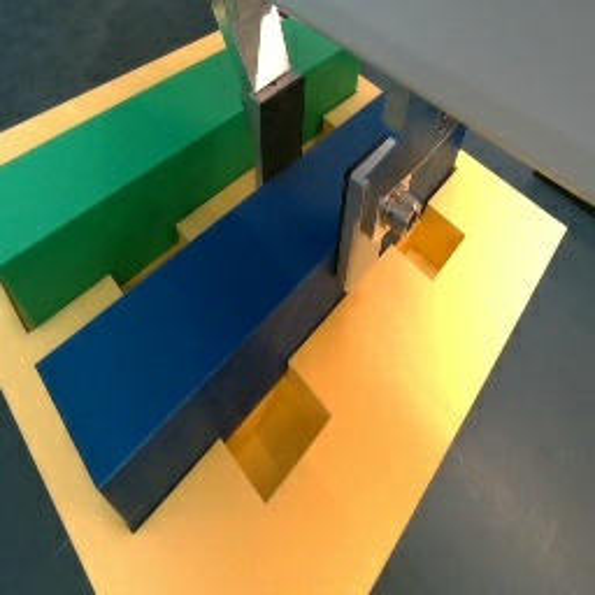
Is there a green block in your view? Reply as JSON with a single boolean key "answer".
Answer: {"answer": true}
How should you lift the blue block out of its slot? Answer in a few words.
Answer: Grip its long sides, lift straight up.
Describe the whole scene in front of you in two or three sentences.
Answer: A yellow board with cut-out slots lies on a dark surface, holding a long green block and a long blue block side by side. My gripper's fingers are on either side of the blue block. Part of a grey surface covers the upper right of the view.
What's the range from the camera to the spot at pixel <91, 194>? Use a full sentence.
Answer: Looking through the camera, the spot at pixel <91, 194> is about 5 in away.
